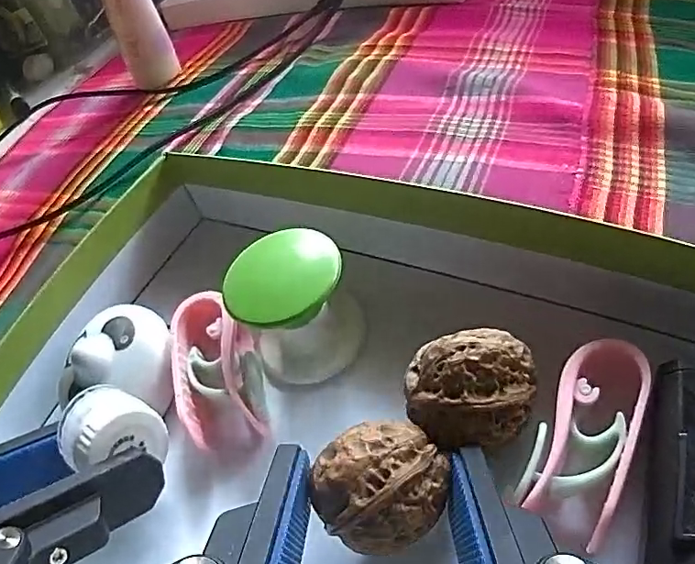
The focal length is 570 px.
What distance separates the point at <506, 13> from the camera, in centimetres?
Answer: 29.4 cm
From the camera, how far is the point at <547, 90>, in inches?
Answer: 9.0 in
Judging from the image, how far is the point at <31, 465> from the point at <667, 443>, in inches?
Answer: 6.2 in
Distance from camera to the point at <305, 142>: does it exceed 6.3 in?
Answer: Yes
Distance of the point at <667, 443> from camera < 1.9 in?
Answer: No
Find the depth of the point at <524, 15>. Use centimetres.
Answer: 28.9 cm
